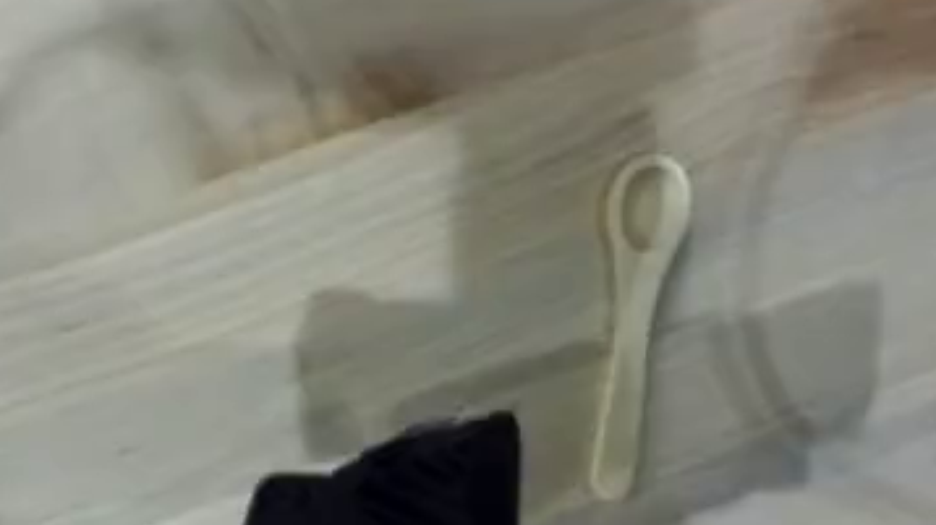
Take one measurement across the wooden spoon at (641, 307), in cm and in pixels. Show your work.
True size ~ 10.6 cm
Edge pixels: (633, 483), (649, 155)
Size in pixels = sqrt((649 - 633)**2 + (483 - 155)**2) = 328 px
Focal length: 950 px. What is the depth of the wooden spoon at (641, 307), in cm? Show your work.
Distance from the camera = focal length * true size / size in pixels = 950 * 10.6 / 328 = 30.7 cm
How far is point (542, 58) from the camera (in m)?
0.281
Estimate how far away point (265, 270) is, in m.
0.283
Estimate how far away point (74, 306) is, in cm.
27.7
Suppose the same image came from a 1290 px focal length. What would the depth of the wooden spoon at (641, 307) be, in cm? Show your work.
Distance from the camera = focal length * true size / size in pixels = 1290 * 10.6 / 328 = 41.7 cm
